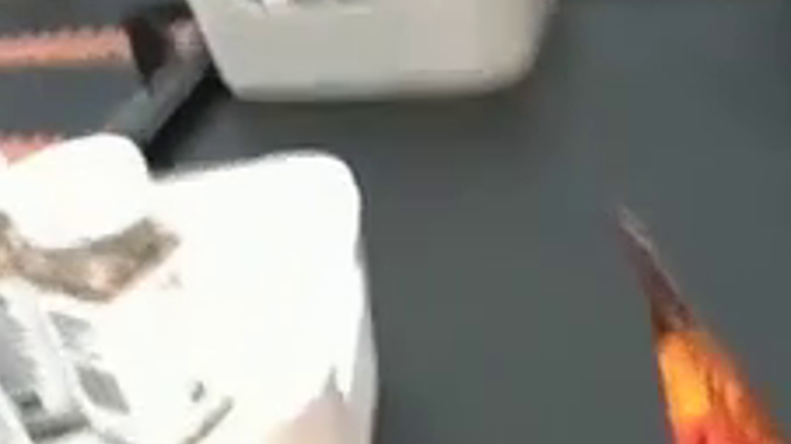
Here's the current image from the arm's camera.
Prompt: Jaw opening for the white lid at [78, 183]?
Response: 4.4 cm wide.

Prompt: distance from camera to the white lid at [78, 183]?
Response: 36.3 cm or so.

